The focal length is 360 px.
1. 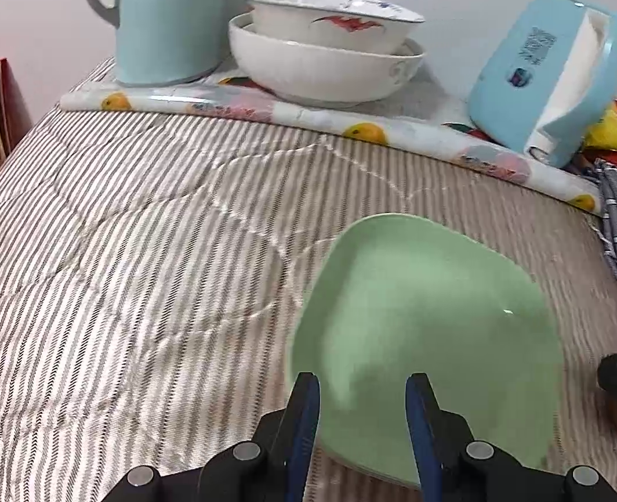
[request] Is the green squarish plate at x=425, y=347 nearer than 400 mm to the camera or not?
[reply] yep
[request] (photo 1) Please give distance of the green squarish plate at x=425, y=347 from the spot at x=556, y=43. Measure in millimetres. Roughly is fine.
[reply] 317
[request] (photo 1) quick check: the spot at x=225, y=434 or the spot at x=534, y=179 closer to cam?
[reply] spot at x=225, y=434
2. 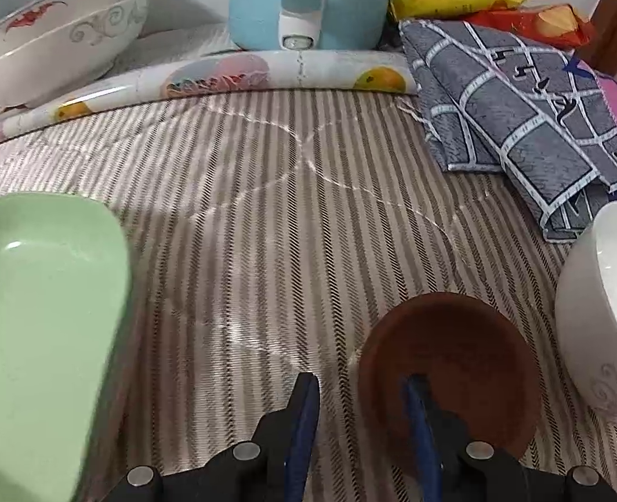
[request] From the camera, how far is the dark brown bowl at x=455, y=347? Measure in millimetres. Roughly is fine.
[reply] 124
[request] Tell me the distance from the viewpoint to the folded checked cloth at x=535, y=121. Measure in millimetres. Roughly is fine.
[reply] 153
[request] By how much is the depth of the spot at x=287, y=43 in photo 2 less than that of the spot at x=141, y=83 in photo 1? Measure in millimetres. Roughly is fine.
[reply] 81
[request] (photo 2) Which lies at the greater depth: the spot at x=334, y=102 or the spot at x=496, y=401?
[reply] spot at x=334, y=102
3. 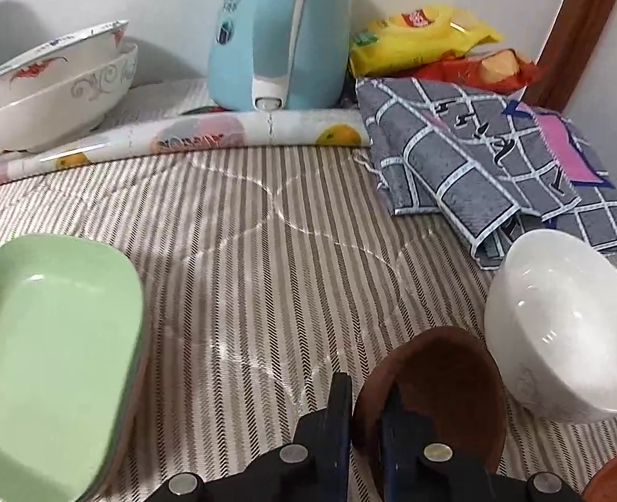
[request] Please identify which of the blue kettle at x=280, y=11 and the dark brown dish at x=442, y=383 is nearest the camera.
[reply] dark brown dish
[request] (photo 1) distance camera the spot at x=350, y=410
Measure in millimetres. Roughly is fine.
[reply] 156
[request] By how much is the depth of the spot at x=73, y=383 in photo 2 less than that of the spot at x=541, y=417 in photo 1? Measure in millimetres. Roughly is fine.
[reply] 21
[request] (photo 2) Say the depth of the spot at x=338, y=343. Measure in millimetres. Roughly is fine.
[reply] 144
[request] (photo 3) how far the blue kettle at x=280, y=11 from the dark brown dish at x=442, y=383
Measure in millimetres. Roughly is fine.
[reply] 247
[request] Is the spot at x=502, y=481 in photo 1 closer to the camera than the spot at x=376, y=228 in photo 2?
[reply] yep
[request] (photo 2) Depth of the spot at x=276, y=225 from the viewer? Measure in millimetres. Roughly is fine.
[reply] 177
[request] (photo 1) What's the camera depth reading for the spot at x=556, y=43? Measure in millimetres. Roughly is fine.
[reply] 239
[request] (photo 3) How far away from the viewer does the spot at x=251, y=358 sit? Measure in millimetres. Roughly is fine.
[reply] 179
